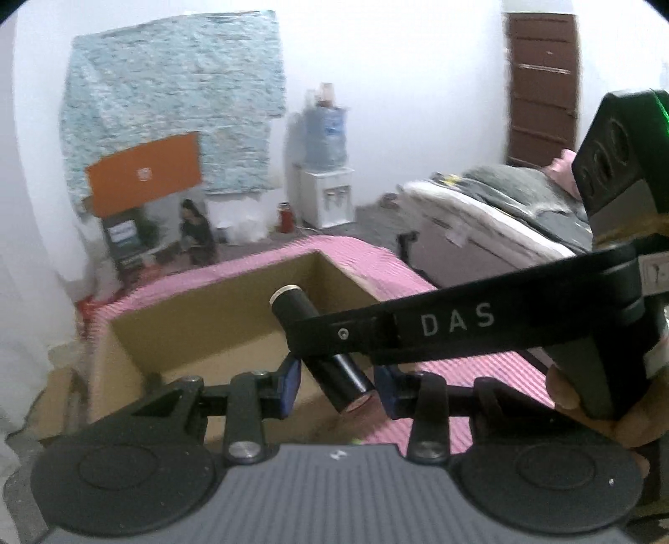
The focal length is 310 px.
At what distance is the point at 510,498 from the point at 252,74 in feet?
6.463

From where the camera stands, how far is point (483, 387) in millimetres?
88

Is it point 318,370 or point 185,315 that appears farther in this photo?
point 185,315

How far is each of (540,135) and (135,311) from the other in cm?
321.3

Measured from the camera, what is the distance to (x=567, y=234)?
1.939 ft

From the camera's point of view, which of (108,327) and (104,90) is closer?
(108,327)

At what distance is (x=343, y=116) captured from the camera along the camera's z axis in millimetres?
1626

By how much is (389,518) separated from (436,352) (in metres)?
0.048

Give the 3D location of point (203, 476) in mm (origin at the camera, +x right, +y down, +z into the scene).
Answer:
(-26, 37, 49)

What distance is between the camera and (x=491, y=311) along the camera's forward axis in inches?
2.56

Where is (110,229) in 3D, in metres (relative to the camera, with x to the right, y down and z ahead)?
(-0.841, -0.207, 0.923)

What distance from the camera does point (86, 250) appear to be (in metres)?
1.386

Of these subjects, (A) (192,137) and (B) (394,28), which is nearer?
(A) (192,137)

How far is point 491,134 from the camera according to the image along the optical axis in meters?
2.474

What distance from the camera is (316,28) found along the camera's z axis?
1.450 meters

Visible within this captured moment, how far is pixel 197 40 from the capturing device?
120.7 centimetres

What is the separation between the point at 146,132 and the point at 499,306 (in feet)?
6.207
